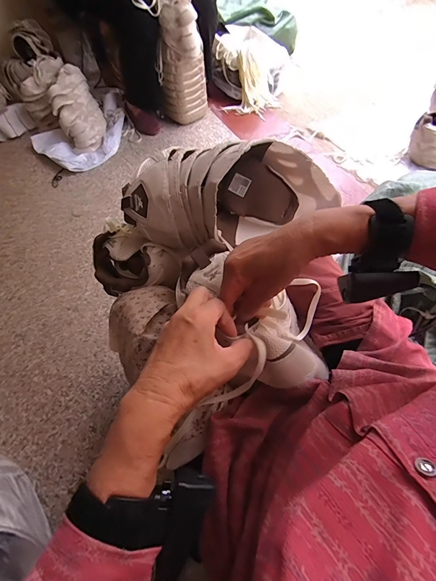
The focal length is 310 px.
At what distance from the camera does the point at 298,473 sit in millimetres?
273

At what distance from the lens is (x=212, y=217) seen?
1.314 ft

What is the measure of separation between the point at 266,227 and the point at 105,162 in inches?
43.80

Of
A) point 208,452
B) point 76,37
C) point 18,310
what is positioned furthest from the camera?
point 76,37

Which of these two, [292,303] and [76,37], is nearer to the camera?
[292,303]

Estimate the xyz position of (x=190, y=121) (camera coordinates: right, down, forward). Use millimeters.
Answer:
(-126, -765, 1390)

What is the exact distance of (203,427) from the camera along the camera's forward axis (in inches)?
14.26

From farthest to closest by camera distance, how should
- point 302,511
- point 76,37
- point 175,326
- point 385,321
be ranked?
point 76,37, point 385,321, point 175,326, point 302,511

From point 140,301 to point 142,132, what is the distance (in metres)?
1.233

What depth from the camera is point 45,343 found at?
910 mm

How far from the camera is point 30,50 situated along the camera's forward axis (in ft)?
4.833

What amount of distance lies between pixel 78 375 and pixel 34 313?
274mm

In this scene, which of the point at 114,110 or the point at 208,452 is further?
the point at 114,110

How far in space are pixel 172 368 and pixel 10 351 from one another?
87.2 centimetres

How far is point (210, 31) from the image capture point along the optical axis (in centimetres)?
124.9

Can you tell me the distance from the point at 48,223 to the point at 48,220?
0.016 metres

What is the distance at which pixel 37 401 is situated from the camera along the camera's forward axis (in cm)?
82.5

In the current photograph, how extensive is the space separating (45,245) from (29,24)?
117.2 cm

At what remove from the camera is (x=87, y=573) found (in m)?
0.184

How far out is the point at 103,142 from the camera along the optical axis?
1339 mm

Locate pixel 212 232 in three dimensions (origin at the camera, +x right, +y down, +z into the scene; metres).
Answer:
(-0.007, -0.078, 0.411)

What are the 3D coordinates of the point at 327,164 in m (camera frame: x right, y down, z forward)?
(0.432, -0.496, 1.212)

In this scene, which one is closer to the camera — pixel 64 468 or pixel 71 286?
pixel 64 468
